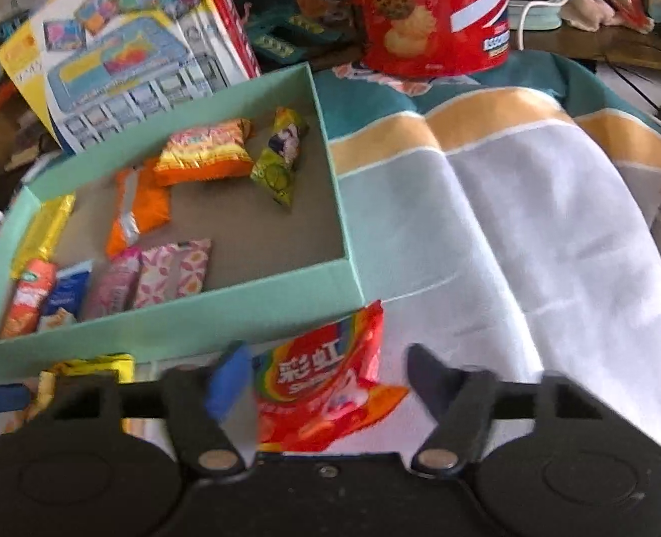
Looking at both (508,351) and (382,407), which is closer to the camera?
(382,407)

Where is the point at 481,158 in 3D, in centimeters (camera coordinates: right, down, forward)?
(11.9, -8.6, 26.8)

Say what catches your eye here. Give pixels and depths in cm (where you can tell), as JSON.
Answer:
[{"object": "striped cloth", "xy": [538, 229], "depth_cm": 22.3}, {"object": "red rainbow packet", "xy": [317, 390]}, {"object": "red biscuit tin", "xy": [432, 3], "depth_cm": 27.4}, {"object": "green box", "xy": [347, 274], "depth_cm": 17.7}]

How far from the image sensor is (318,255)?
246 millimetres

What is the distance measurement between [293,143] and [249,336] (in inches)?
6.68

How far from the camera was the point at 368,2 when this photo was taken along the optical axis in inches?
11.88

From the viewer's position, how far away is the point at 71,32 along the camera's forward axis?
11.17 inches

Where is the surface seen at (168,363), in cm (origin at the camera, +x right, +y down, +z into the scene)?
(-10.7, 6.3, 22.5)

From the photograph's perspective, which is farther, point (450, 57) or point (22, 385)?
point (450, 57)

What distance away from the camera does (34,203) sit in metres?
0.364

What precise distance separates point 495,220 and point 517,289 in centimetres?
5.5

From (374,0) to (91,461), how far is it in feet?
1.288

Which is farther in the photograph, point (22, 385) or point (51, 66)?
point (51, 66)

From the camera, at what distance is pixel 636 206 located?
0.225 metres

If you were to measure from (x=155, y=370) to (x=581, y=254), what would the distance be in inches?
11.53

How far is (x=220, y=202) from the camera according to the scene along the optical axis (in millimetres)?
302

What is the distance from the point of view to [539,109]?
10.52 inches

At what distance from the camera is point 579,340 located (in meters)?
0.175
